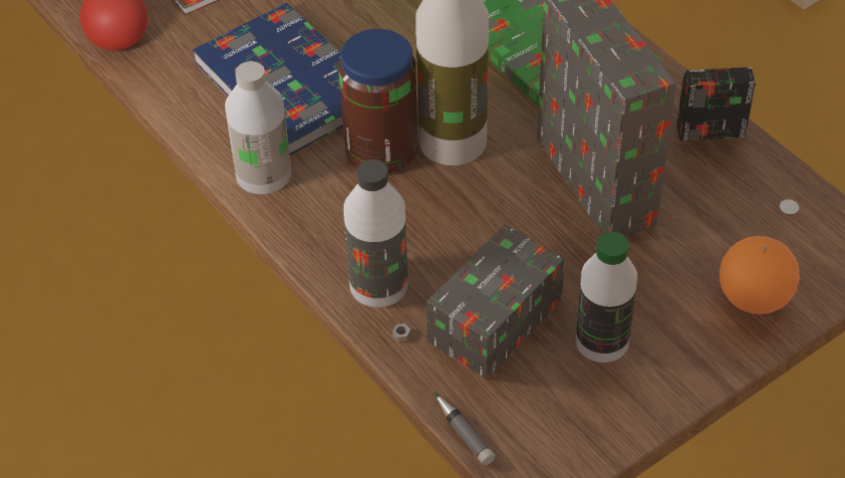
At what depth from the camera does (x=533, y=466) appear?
1576mm

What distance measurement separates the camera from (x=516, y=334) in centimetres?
164.8

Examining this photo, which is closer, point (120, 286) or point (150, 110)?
point (150, 110)

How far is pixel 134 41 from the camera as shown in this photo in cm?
193.7

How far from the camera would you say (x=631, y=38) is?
1648 millimetres

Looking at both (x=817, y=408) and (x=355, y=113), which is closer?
(x=355, y=113)

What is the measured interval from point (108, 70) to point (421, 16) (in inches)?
17.29

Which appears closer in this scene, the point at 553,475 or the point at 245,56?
the point at 553,475

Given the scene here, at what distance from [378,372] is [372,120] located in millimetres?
279

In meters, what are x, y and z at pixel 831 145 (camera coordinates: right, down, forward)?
(0.771, -0.176, 3.116)

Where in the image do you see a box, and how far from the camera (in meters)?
(494, 301), 1.621 meters

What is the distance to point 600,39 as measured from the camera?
1.648m

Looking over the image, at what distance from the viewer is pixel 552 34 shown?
1.706m

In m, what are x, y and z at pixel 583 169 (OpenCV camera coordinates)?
(0.170, -0.073, 1.750)

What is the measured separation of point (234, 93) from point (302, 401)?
3.660ft

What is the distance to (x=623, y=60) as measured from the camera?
1.628 metres

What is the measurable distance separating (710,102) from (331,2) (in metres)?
0.493

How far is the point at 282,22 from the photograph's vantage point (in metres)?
1.960

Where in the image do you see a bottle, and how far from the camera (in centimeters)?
[376,238], 162.0 centimeters
